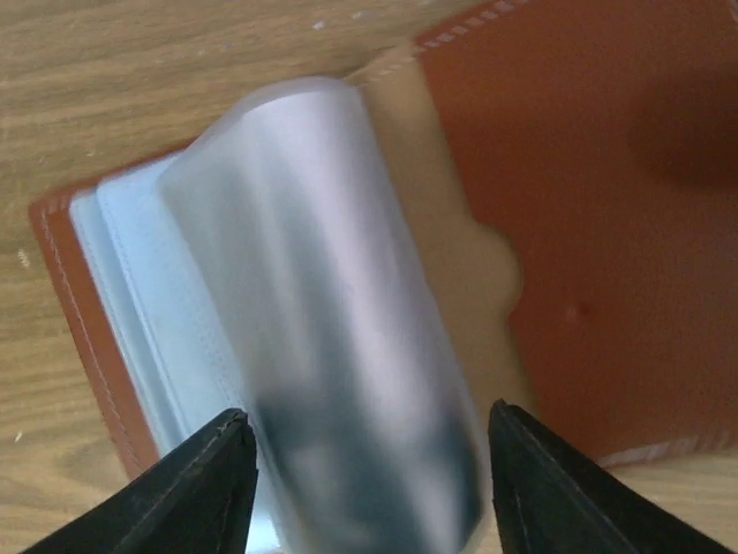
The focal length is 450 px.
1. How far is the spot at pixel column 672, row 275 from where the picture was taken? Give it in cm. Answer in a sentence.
In camera coordinates, the spot at pixel column 672, row 275 has a depth of 10.8 cm.
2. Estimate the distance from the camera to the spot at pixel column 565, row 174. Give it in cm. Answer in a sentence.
The picture puts the spot at pixel column 565, row 174 at a depth of 10.7 cm.
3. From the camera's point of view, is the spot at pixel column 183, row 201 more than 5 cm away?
Yep.
